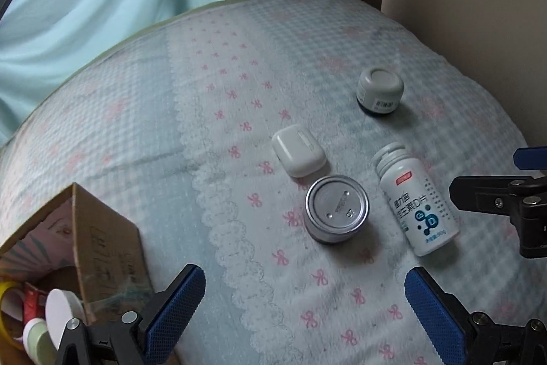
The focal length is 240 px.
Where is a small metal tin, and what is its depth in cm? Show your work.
Position in the image: (336, 206)
Endpoints: (303, 209), (369, 209)
Size in the image = 369 − 303 = 66 px
Actual size ≈ 5.4 cm
Depth = focal length × actual size / size in the image = 240 × 5.4 / 66 = 19.6 cm
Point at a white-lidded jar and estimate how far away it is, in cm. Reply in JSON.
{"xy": [422, 212], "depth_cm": 18.6}
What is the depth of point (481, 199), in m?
0.094
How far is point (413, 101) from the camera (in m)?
0.287
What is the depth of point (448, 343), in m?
0.062
